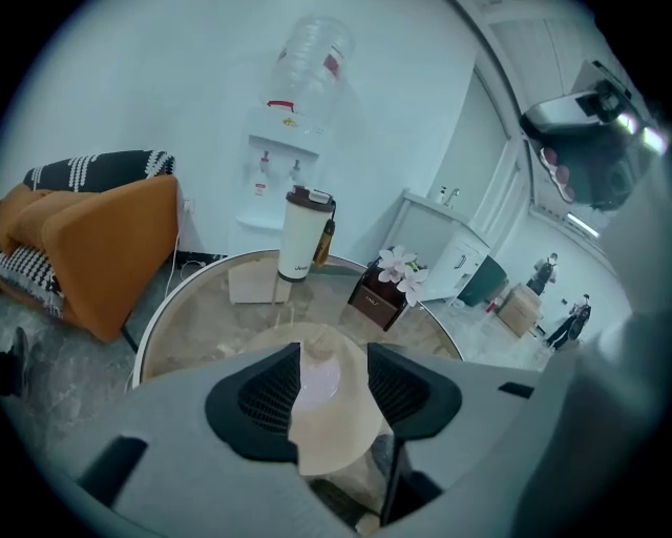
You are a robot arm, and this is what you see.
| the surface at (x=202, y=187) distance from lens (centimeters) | 61.9 |
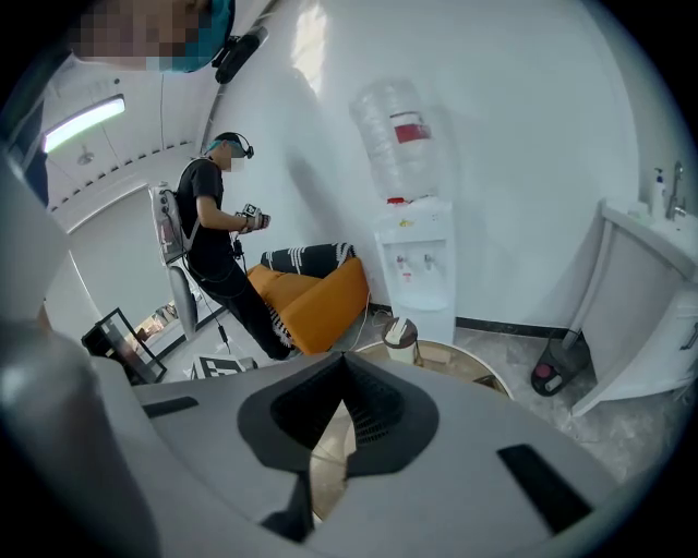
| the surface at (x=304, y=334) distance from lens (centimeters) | 87.3 |
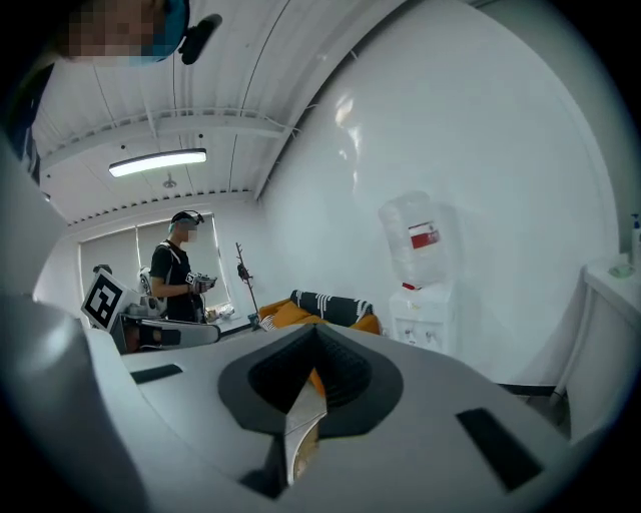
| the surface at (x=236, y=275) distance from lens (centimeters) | 283.8 |
